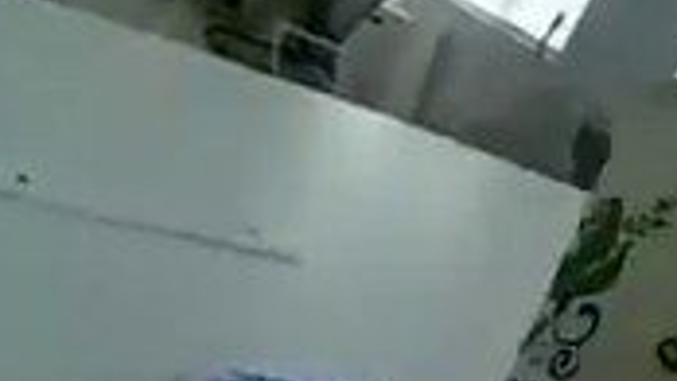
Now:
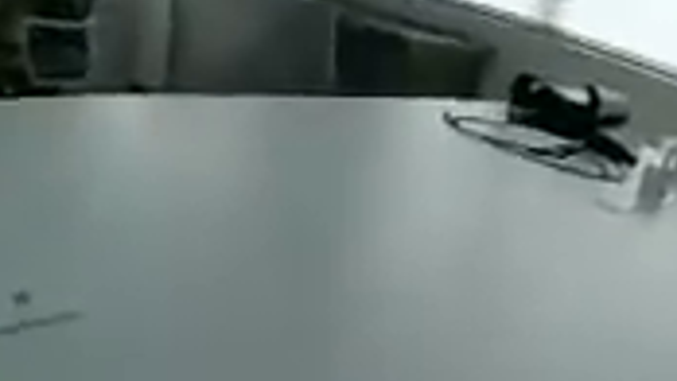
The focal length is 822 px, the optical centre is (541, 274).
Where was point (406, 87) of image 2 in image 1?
hidden
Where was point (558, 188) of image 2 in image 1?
out of view
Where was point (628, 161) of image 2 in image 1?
out of view
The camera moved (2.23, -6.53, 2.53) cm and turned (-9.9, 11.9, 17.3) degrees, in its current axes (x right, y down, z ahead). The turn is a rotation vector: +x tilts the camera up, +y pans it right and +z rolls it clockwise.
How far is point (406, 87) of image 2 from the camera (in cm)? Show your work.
Same point in image 1: hidden, so can't triangulate
Depth by eye: about 251.0 cm
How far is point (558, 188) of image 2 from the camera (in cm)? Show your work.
Same point in image 1: out of view, so can't triangulate
Depth by eye: about 131.2 cm
